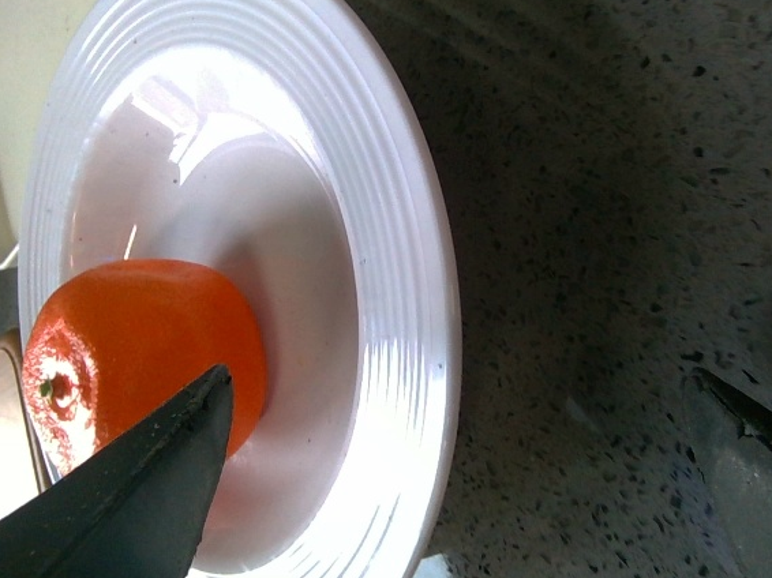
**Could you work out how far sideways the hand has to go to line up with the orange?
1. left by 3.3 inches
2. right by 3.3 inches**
1

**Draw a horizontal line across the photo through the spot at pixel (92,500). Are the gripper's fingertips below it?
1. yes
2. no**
2

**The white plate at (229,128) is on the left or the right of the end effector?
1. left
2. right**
1

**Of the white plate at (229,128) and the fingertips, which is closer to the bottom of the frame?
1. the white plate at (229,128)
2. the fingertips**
2

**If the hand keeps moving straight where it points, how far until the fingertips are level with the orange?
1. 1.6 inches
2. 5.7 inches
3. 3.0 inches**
1

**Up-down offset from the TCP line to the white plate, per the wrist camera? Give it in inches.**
Up by 0.7 inches.

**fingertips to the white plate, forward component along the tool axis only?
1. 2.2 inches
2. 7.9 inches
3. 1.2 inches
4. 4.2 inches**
4

